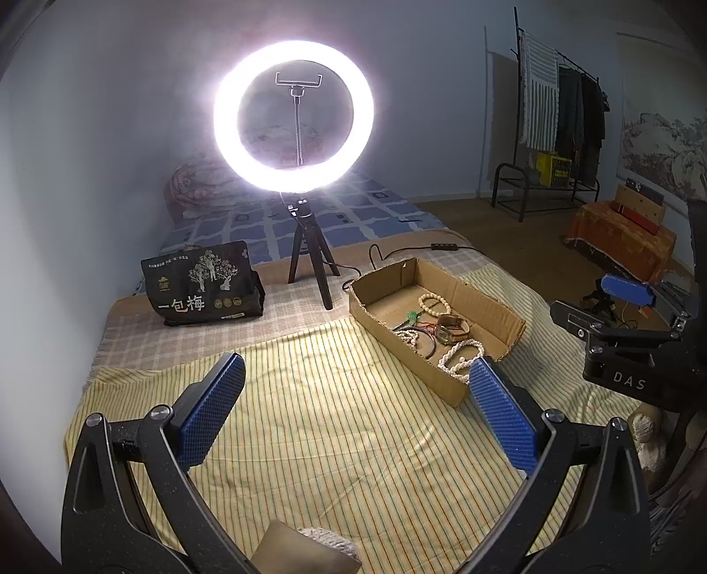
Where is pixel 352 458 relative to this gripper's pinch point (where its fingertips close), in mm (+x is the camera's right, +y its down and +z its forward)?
(-2, 178, 143)

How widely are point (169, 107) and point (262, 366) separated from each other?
1.400 meters

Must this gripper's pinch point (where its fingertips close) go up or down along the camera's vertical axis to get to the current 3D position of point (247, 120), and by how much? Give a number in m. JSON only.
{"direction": "up", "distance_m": 0.274}

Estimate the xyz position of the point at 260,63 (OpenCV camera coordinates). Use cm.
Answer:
(-13.7, -31.4, 28.6)

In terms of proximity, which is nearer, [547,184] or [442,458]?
[442,458]

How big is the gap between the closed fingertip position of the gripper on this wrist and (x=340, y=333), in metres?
0.322

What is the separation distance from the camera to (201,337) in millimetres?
439

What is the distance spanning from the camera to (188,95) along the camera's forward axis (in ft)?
3.318

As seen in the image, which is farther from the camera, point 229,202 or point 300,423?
point 229,202

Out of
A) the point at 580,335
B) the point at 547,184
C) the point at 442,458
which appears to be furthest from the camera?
the point at 547,184

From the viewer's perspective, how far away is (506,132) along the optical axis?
72.04 inches

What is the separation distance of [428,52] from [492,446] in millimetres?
2098

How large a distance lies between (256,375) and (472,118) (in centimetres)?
220.7

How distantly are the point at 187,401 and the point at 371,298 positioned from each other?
43.6 centimetres

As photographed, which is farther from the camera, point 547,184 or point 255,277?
point 547,184

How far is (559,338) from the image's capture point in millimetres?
394

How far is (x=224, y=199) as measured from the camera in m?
1.060

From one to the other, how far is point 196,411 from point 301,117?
42.6cm

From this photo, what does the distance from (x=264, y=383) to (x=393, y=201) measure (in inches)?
35.46

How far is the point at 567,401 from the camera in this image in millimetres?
285

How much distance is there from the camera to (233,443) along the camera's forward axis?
0.281 metres

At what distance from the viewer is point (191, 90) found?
39.36 inches

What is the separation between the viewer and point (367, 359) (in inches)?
15.83

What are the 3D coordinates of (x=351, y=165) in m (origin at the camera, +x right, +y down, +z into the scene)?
(-0.006, -0.197, 0.445)

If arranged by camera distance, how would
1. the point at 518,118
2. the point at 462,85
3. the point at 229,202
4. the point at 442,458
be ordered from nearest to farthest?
the point at 442,458 → the point at 229,202 → the point at 518,118 → the point at 462,85

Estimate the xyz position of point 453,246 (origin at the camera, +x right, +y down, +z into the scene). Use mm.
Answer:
(255, -86, 673)

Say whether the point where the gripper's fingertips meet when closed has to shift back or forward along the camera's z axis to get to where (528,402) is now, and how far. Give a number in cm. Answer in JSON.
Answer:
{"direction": "back", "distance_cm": 5.8}
